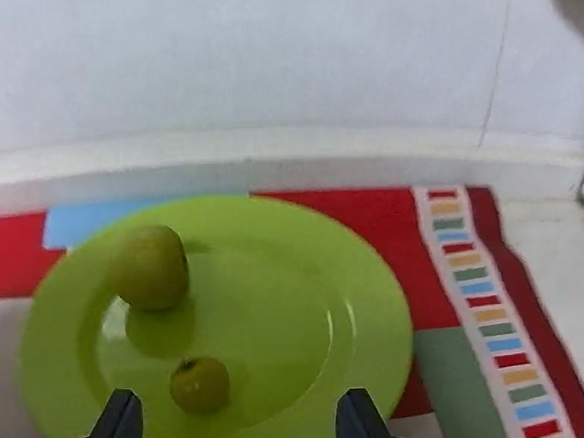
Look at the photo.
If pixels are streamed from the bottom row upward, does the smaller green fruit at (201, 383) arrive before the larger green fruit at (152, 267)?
Yes.
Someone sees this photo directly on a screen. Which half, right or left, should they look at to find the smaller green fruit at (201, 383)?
Left.
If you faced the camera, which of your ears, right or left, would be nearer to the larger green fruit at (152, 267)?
Right.
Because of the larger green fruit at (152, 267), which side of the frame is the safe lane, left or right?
Right.
